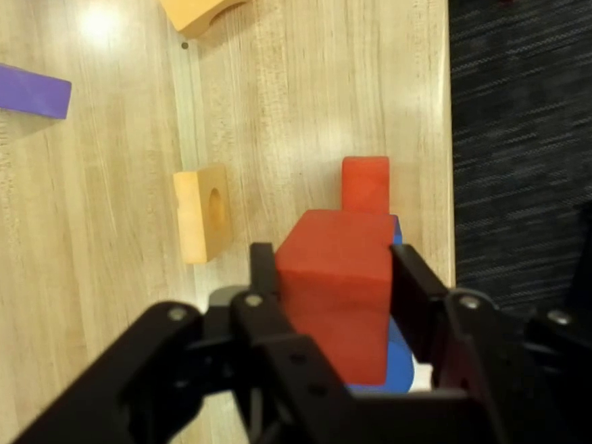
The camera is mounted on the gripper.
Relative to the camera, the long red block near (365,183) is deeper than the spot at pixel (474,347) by 29.2cm.
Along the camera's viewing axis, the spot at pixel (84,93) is 46.5cm out.
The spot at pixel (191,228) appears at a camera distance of 38.6cm.
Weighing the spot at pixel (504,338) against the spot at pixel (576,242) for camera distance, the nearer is the spot at pixel (504,338).
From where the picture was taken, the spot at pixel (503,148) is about 136.0cm away.
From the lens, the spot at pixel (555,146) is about 133.5cm away.
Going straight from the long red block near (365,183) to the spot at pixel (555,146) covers 112.8cm.
